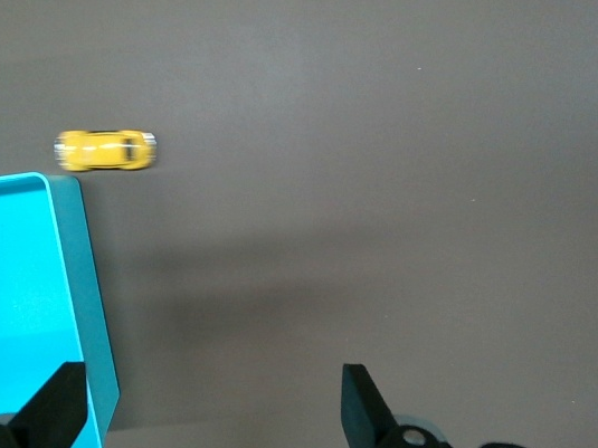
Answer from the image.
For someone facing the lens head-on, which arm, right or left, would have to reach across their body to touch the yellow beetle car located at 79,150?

left

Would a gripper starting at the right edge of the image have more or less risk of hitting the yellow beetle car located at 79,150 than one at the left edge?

less

